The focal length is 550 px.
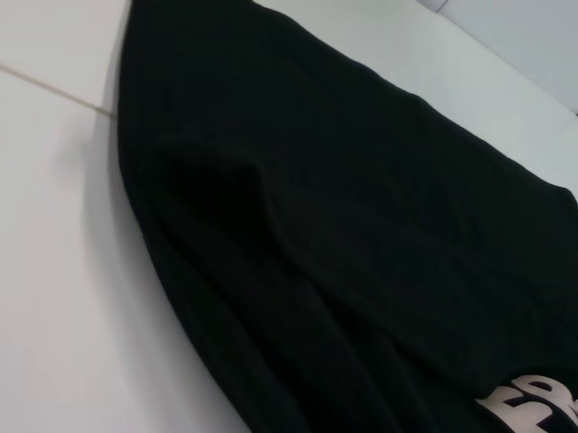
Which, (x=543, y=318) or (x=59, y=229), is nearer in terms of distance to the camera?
(x=59, y=229)

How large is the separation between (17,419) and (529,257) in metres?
0.396

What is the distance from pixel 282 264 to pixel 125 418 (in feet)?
0.347

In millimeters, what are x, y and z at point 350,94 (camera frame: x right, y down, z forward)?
(54, -99, 436)

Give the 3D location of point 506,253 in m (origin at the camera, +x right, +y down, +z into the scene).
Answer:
(0.170, 0.026, 0.424)

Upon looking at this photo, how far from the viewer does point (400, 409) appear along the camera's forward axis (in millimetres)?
251

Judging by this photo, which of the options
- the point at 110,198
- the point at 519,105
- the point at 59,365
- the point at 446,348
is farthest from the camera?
the point at 519,105

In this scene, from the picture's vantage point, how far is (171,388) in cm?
19.3

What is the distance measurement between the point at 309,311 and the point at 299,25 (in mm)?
290

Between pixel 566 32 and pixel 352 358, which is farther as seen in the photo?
pixel 566 32

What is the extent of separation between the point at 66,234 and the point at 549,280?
0.372 metres

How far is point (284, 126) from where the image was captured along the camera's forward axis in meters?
0.346

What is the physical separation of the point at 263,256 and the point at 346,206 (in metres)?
0.091

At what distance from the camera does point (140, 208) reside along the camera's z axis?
0.231 metres

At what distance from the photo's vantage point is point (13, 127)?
8.81 inches

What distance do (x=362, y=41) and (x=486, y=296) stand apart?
0.282m

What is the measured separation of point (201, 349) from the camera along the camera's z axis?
0.679 ft

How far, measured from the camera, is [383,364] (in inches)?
10.30

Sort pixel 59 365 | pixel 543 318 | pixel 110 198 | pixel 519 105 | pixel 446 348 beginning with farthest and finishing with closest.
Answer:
pixel 519 105 > pixel 543 318 > pixel 446 348 > pixel 110 198 > pixel 59 365

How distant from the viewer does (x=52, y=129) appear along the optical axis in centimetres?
23.5

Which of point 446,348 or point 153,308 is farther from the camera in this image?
point 446,348

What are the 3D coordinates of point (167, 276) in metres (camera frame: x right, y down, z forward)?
(-0.046, 0.023, 0.218)

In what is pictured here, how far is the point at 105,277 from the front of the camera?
205 mm
